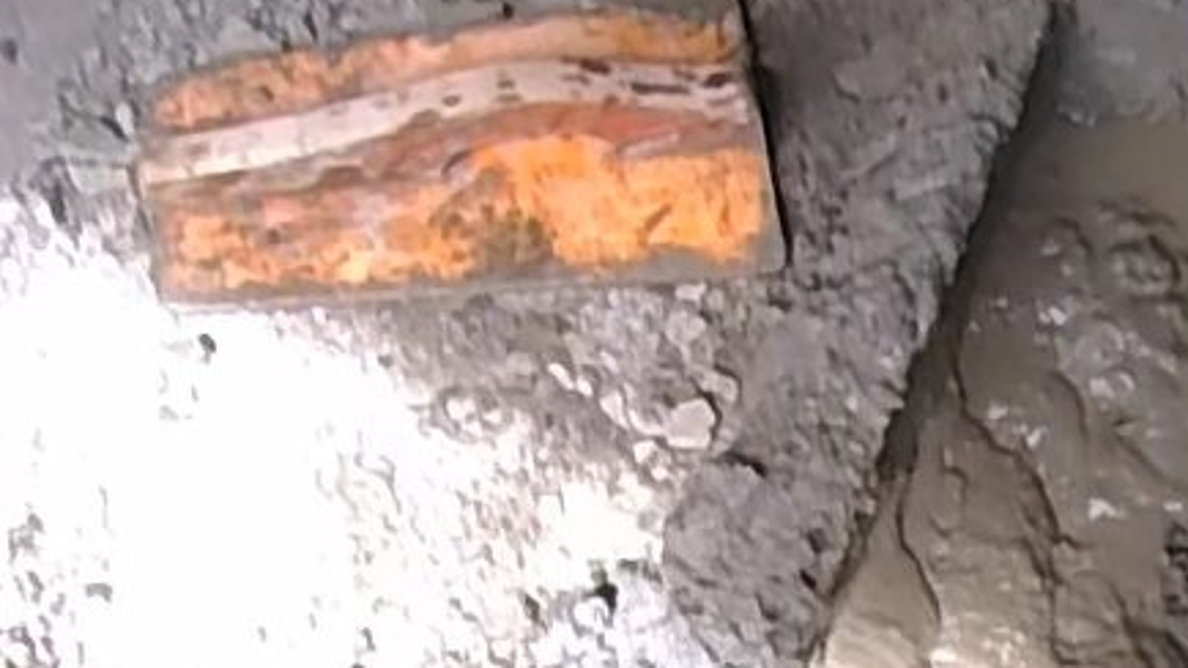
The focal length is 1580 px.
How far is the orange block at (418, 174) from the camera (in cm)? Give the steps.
Edge pixels: (133, 174), (767, 140)
Physical span: about 28.1 cm
Apparent span = sqrt((767 - 133)^2 + (174 - 140)^2) = 635 px
Distance from the camera = focal length * physical span / apparent span = 1580 * 28.1 / 635 = 69.9 cm
